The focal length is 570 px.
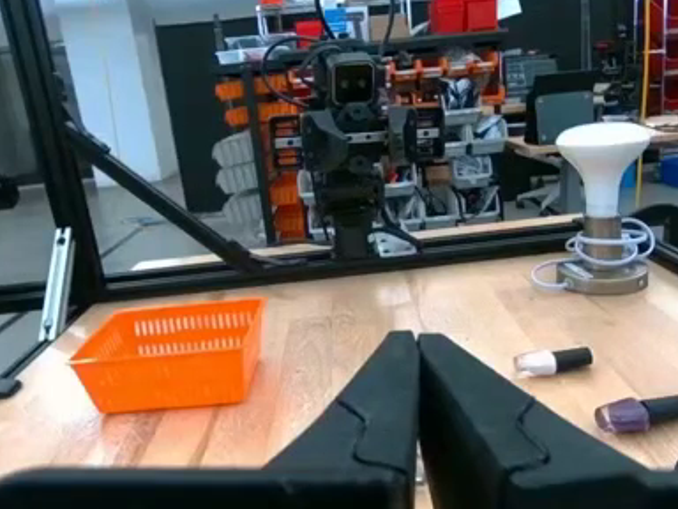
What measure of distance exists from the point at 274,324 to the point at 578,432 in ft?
1.92

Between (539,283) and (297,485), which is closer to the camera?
(297,485)

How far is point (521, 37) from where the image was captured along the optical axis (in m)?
4.62

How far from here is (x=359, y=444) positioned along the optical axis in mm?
63

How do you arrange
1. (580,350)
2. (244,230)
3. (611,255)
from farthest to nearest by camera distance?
1. (244,230)
2. (611,255)
3. (580,350)

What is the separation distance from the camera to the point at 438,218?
91.88 inches

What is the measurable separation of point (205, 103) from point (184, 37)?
1.636ft

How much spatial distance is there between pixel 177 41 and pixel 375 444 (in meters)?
4.64

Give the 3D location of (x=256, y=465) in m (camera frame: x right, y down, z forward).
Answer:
(-0.057, 0.147, 0.398)

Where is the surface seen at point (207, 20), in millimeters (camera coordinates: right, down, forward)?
(-1024, -1827, 4465)

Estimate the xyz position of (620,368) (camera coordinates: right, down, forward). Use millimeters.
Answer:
(231, 94, 460)

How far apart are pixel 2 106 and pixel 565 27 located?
453.1 centimetres

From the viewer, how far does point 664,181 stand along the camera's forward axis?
12.446ft

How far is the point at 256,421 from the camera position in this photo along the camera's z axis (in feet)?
1.49

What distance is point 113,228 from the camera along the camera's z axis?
429.7 centimetres

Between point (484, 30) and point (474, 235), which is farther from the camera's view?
point (484, 30)

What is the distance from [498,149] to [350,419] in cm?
230.1

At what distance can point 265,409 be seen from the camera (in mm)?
468

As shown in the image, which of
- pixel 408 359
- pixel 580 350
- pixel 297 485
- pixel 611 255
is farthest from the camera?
pixel 611 255

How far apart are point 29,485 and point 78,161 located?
0.78m

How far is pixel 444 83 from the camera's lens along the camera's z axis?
2.21 metres

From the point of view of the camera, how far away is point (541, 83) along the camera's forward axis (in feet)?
7.04

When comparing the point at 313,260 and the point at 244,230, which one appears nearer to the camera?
the point at 313,260
